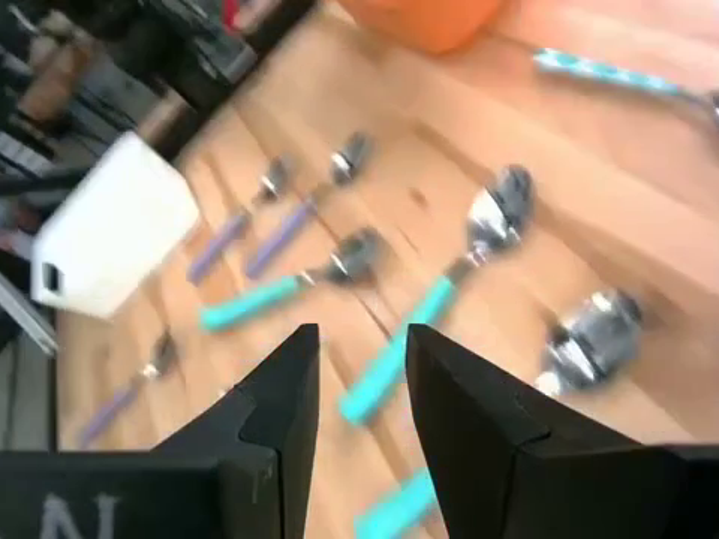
find the forward offset of the teal handle at (228, 313) from the fingertips along the gripper's pointing direction
0.291 meters.
How far in the gripper's pointing direction does the spoon at (501, 210) lie beyond the fingertips?
0.203 meters.
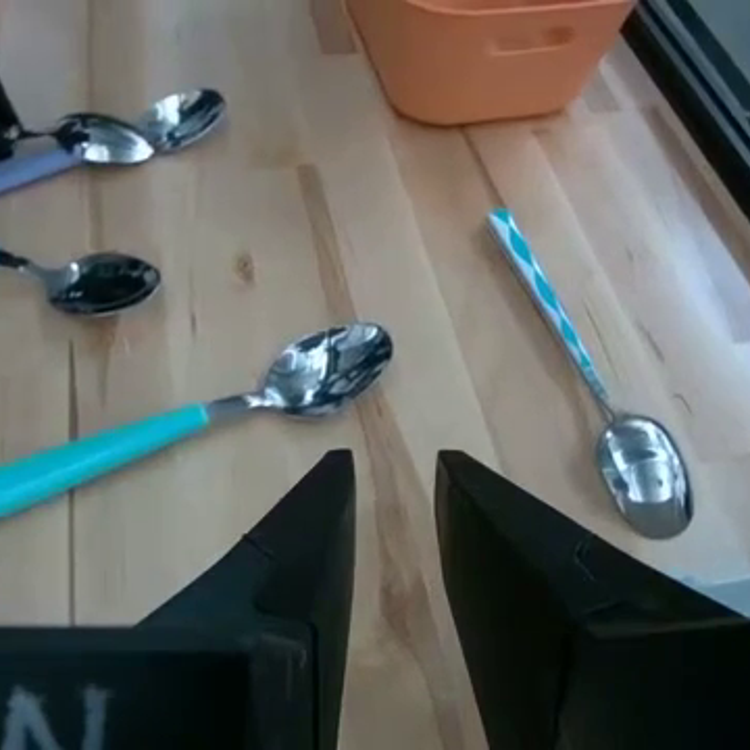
find the forward offset of the teal-handled spoon at (105, 282) from the fingertips along the gripper's pointing direction
0.207 meters.
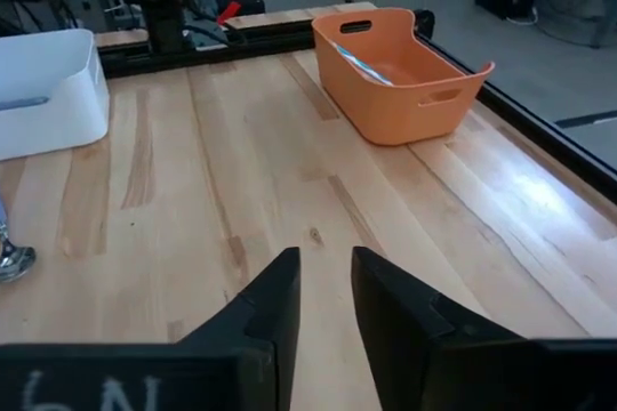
find the forward offset of the spoon at (11, 263) from the fingertips along the gripper's pointing direction
0.162 meters.
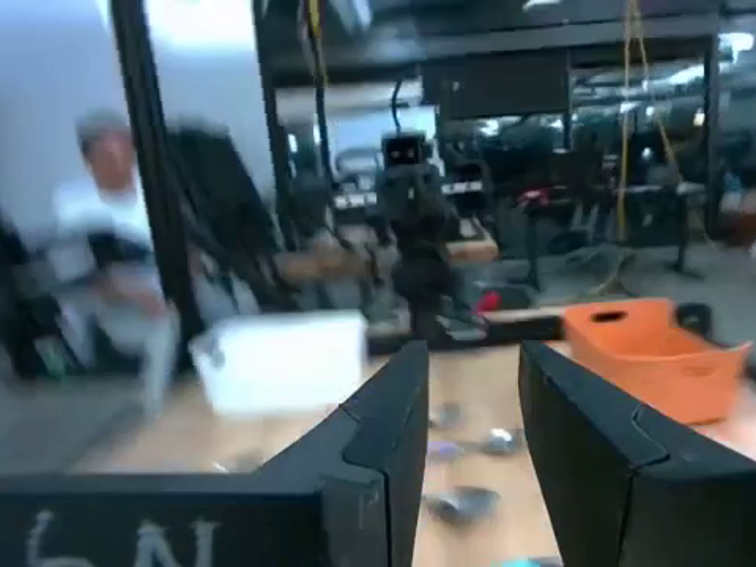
find the forward offset of the spoon at (462, 504) from the fingertips along the gripper's pointing direction
0.211 meters.
